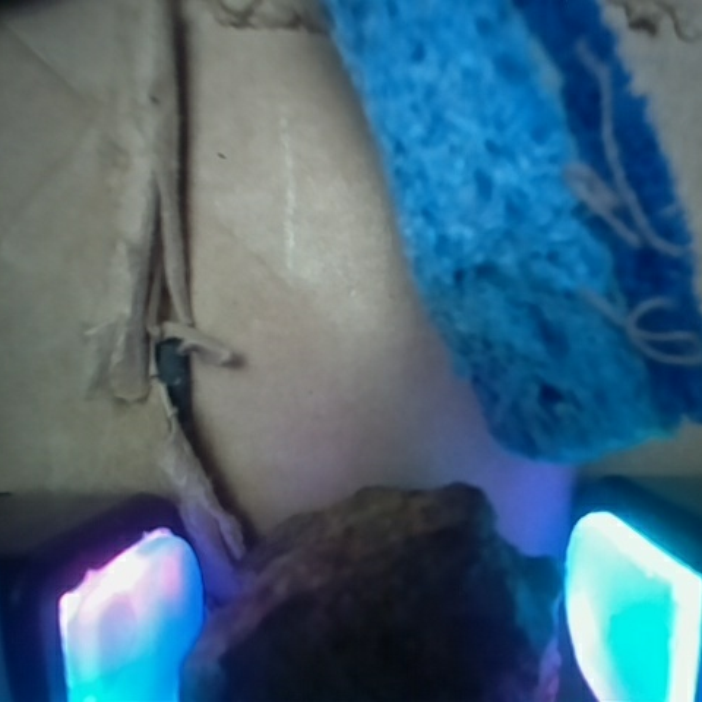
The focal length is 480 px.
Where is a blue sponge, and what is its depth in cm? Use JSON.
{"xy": [544, 227], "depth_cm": 3.7}
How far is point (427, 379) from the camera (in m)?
0.062
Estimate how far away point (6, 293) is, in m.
0.065
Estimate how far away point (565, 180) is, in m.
0.036
